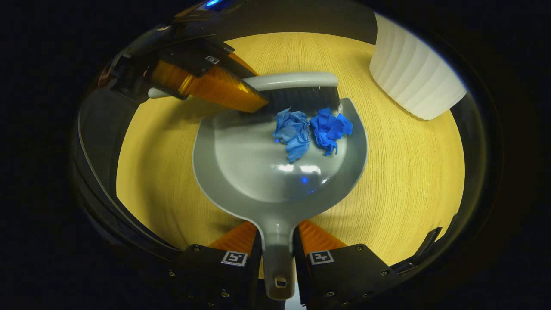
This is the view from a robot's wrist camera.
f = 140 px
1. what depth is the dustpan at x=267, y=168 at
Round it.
The camera is 7 inches from the dustpan at x=267, y=168.
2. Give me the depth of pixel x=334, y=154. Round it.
It's 6 inches away.
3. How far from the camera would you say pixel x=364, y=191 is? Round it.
Approximately 6 inches.
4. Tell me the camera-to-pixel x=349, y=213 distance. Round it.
6 inches, roughly.
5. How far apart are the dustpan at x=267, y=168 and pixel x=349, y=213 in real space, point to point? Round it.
5 inches
